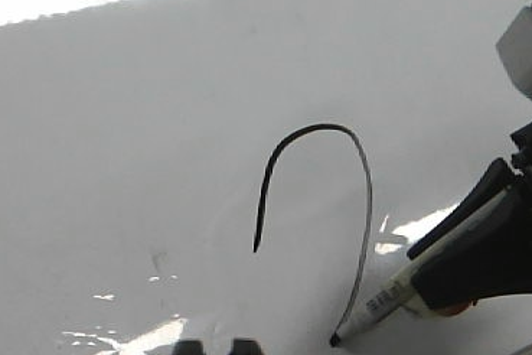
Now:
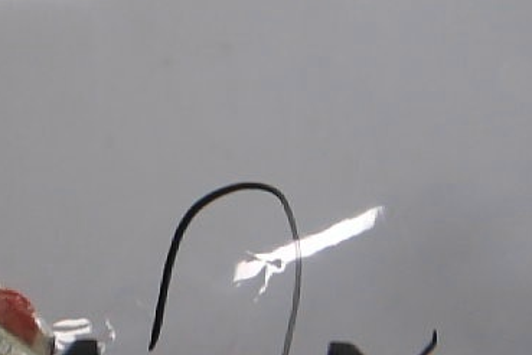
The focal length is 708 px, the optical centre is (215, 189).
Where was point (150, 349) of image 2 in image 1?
[254, 251]
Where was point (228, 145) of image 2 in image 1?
[307, 96]
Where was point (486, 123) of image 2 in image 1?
out of view
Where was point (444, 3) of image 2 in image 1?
out of view
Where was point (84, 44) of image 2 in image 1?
[192, 22]
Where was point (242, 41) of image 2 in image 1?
[315, 14]
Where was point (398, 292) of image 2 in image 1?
hidden
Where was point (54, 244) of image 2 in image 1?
[179, 171]
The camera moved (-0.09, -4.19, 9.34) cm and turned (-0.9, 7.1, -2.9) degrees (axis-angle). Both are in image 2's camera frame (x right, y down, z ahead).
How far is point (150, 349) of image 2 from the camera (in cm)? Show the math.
In image 1: (254, 251)
Lens distortion: small
Without the rotation = (254, 251) rotated by (0.9, -7.1, 2.9) degrees = (163, 240)
Shift in y = 240 − 349 = -109 px
Pixels from centre = 240 − 189 = 51 px
Depth = (focal length × move down − pixels from centre × move ahead) ÷ shift = (708 × (-4.19) − 51 × 9.34) ÷ (-109) = (-2966.52 − 476.34) ÷ (-109) = -3442.86 ÷ (-109) = 31.6 cm
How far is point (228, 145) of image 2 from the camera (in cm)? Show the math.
In image 1: (307, 96)
Lens distortion: small
Without the rotation = (307, 96) rotated by (0.9, -7.1, 2.9) degrees = (224, 88)
Shift in y = 88 − 145 = -57 px
Pixels from centre = 88 − 189 = -101 px
Depth = (focal length × move down − pixels from centre × move ahead) ÷ shift = (708 × (-4.19) − (-101) × 9.34) ÷ (-57) = (-2966.52 − (-943.34)) ÷ (-57) = -2023.18 ÷ (-57) = 35.5 cm
